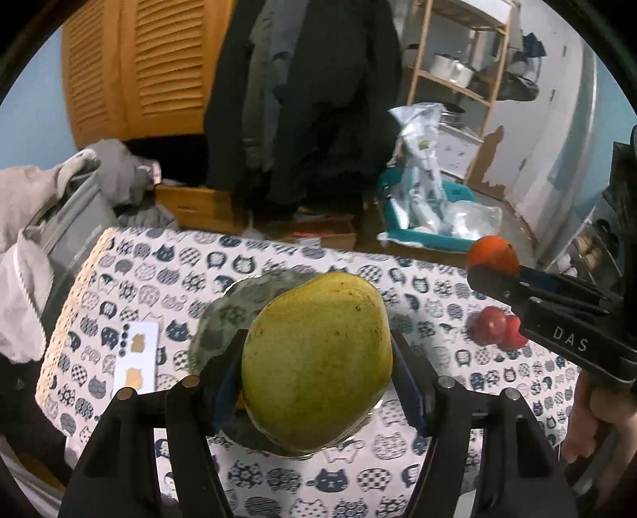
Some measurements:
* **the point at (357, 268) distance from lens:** 404 mm
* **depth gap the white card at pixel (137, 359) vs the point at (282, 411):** 195 mm
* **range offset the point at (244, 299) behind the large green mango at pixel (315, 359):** 289 mm
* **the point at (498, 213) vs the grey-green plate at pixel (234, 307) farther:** the point at (498, 213)
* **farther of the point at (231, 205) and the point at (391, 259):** the point at (231, 205)
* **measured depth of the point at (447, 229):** 586 mm
